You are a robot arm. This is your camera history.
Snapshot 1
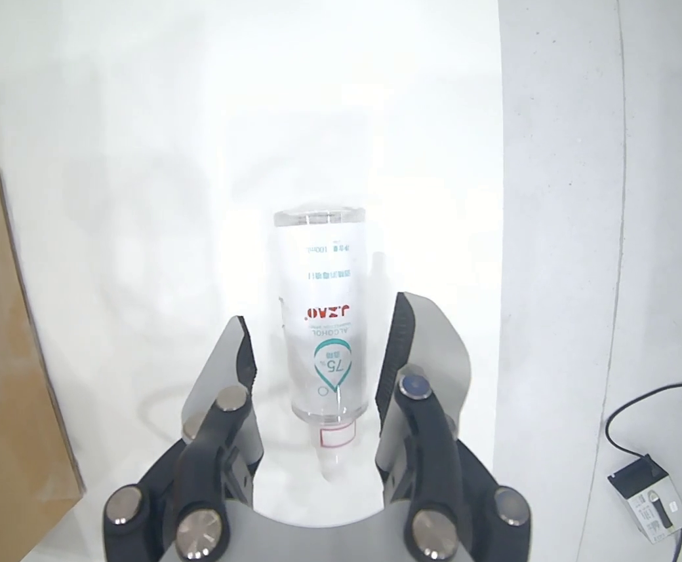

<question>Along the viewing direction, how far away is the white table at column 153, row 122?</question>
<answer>16.1 cm</answer>
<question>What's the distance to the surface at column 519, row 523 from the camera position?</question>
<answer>5.7 cm</answer>
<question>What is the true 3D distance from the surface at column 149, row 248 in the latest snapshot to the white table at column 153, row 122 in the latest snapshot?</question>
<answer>6.6 cm</answer>
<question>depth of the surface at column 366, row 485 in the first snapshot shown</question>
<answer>19.2 cm</answer>
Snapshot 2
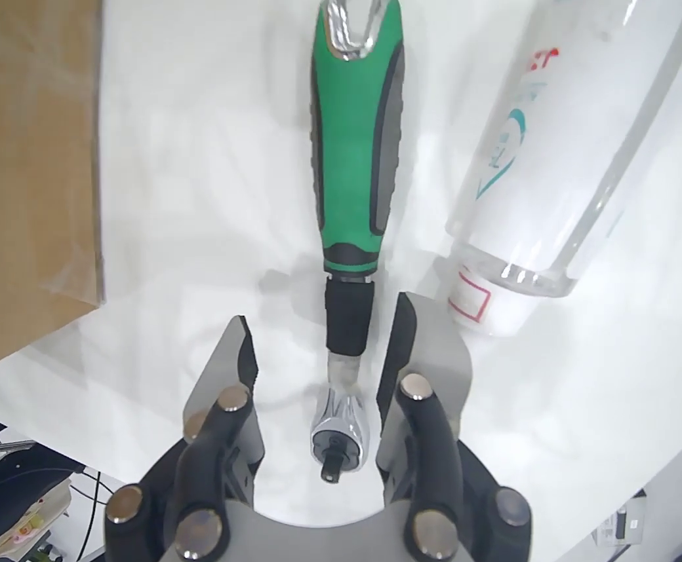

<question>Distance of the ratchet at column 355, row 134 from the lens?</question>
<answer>10.5 cm</answer>
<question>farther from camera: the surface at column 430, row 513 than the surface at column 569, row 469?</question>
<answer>nope</answer>
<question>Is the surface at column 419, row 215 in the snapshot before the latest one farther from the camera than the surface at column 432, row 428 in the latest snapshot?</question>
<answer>yep</answer>
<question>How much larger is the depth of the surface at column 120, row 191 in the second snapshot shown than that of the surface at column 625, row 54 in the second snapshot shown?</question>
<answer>8.6 cm</answer>
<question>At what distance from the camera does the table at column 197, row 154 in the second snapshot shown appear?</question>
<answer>14.6 cm</answer>
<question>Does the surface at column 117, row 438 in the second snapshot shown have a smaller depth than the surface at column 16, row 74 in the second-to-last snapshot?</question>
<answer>nope</answer>
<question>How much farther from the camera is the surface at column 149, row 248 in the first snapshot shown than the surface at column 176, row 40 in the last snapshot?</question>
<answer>4.6 cm</answer>
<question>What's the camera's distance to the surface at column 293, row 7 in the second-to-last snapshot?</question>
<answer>14.4 cm</answer>
